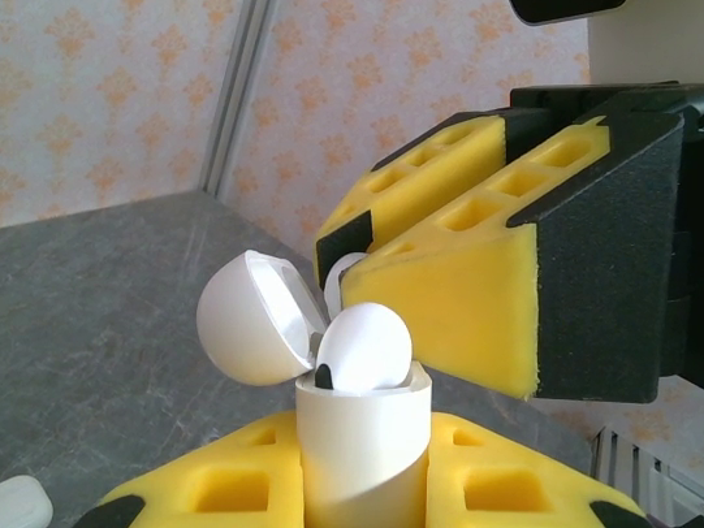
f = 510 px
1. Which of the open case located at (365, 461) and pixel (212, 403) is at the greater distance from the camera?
Pixel (212, 403).
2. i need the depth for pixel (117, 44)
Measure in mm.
About 628 millimeters.
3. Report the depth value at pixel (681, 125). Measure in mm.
About 89 millimeters.
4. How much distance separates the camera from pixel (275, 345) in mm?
About 72 millimeters.
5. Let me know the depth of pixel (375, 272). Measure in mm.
About 99 millimeters.
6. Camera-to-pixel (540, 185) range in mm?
About 95 millimeters.
